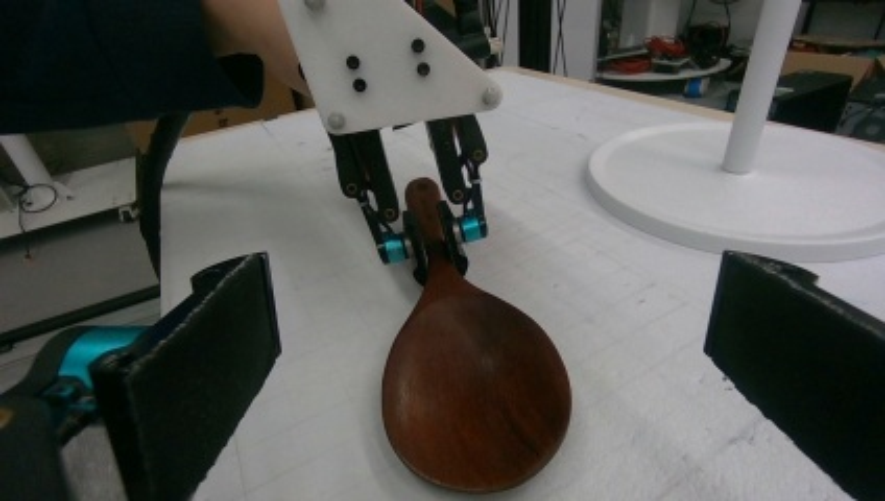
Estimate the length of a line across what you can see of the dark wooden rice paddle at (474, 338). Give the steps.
Physical size ≈ 6.7 cm
Edge pixels: (401, 329), (556, 349)
Apparent size = √((556 - 401)² + (349 - 329)²) = 156 px
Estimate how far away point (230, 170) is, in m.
0.46
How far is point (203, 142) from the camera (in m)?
0.55
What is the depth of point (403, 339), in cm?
19.9
